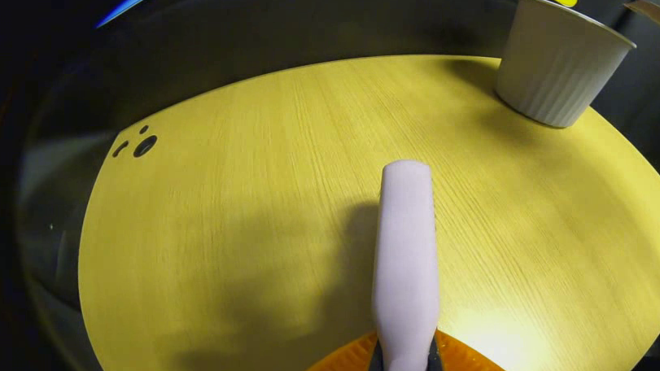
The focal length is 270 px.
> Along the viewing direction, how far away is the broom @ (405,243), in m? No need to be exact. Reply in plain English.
The distance between the lens and the broom @ (405,243) is 0.12m.
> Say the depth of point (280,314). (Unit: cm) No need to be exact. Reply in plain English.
The estimated depth of point (280,314) from the camera is 18cm.
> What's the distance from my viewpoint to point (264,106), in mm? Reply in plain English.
Relative to the camera, point (264,106) sits at a depth of 352mm.
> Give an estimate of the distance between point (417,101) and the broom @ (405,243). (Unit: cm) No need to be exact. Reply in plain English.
The direct distance between point (417,101) and the broom @ (405,243) works out to 27cm.
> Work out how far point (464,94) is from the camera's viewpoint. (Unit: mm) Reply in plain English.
Looking through the camera, point (464,94) is about 330mm away.
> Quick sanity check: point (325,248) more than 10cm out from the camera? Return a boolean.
true
